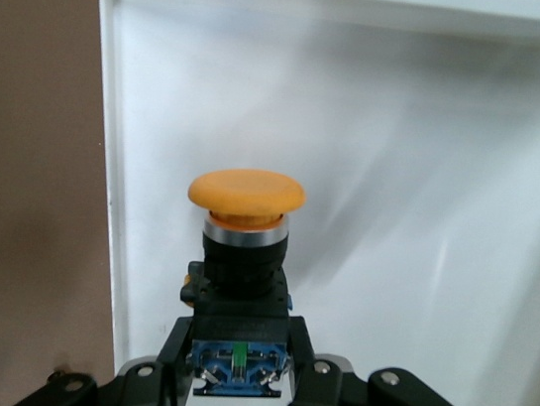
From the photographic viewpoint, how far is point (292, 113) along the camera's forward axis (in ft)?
0.754

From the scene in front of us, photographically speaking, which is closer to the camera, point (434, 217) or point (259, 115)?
point (259, 115)

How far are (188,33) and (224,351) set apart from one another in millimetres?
166

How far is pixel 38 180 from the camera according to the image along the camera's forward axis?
1.203 feet

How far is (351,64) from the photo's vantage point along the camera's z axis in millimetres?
221

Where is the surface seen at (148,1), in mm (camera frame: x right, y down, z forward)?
(-64, -105, 196)

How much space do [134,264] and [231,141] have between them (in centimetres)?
10.8

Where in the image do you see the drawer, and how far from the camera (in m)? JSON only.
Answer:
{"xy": [422, 105], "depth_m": 0.231}

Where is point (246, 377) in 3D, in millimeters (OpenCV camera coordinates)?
(-9, 63, 138)

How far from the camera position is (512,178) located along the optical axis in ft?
0.823

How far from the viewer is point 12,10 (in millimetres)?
310

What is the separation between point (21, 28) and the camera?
315 millimetres

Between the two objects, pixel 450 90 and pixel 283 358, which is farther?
pixel 450 90

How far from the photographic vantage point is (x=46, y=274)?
1.340 feet

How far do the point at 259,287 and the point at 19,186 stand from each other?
334 mm

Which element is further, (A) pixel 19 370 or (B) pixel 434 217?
(A) pixel 19 370

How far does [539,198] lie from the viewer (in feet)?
0.844

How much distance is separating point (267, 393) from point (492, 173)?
0.661ft

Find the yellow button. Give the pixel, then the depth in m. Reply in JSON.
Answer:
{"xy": [245, 216], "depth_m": 0.134}
